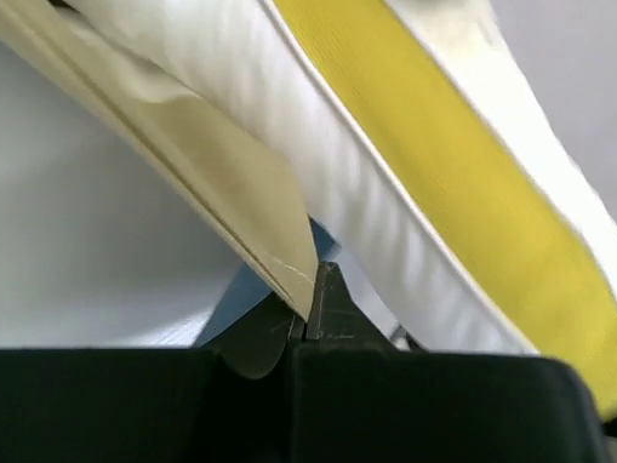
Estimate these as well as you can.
Query: What's the camera's distance to point (582, 418)? Roughly is fine.
Result: The camera is separated from point (582, 418) by 31 mm.
Query: I need the actual distance from point (607, 22) to point (350, 321), not the on-screen one. Roughly is fine.
Result: The 3D distance between point (607, 22) and point (350, 321) comes to 685 mm.
Query: camera to point (367, 132) longer than camera to point (567, 131)?
Result: No.
Query: What distance is point (601, 79) from the camera at? Roughly is fine.
Result: Point (601, 79) lies at roughly 619 mm from the camera.
Query: How far does point (587, 152) lie from the point of view of this shot? Roughly is fine.
Result: Point (587, 152) has a depth from the camera of 672 mm.
